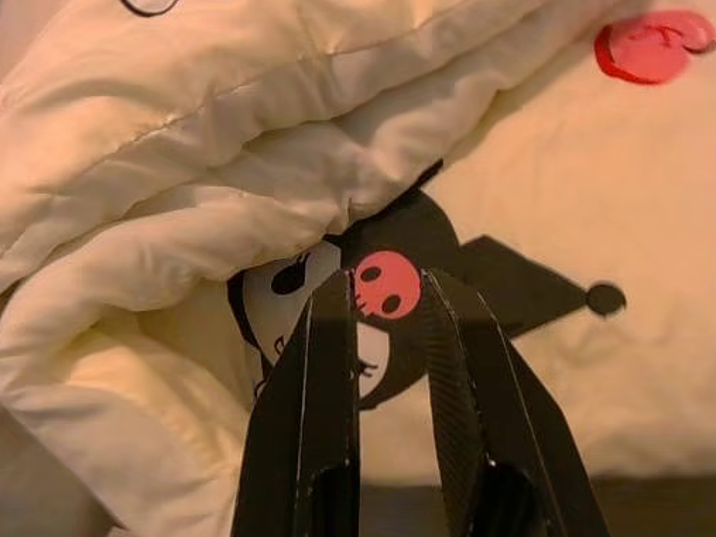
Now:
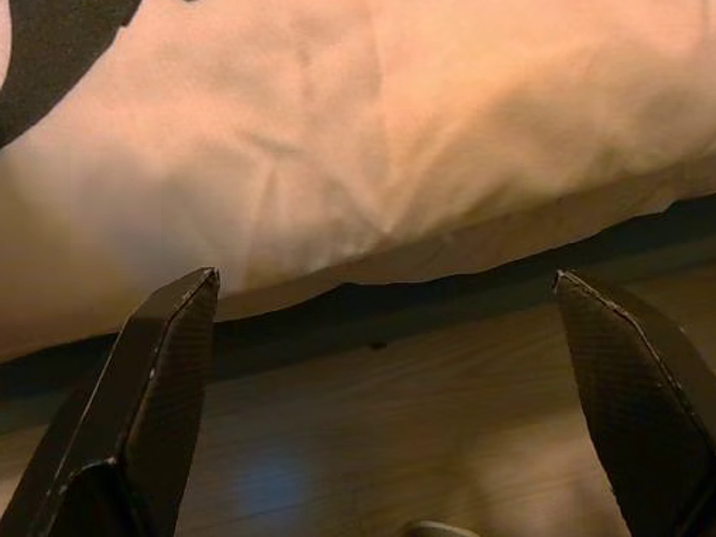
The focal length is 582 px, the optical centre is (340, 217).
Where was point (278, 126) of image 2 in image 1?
hidden
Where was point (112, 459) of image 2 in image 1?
on the gripper
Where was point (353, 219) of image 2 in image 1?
hidden
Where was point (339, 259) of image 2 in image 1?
hidden
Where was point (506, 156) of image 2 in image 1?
[615, 453]
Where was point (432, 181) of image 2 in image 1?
hidden
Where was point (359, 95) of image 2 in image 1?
hidden
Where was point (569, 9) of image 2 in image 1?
[656, 394]
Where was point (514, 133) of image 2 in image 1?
[621, 444]
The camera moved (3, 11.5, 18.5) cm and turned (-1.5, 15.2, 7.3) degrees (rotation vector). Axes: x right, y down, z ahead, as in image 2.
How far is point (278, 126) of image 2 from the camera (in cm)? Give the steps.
Match in image 1: hidden, so can't triangulate
Depth ≈ 14.0 cm
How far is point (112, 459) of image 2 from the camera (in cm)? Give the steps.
Match in image 1: it moves with the camera, so can't triangulate
Depth ≈ 6.5 cm
